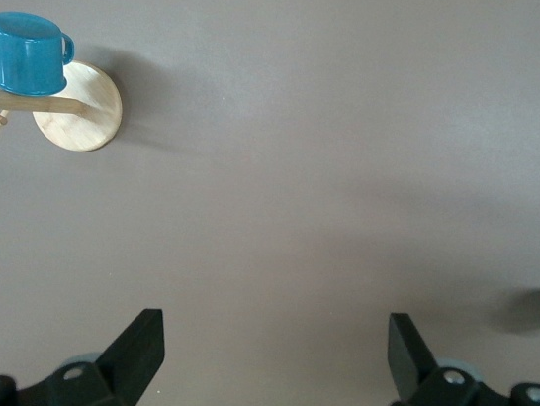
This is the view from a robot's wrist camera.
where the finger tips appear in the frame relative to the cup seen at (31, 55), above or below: below
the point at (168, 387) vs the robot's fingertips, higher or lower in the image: lower
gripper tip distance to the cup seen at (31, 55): 43.1 centimeters
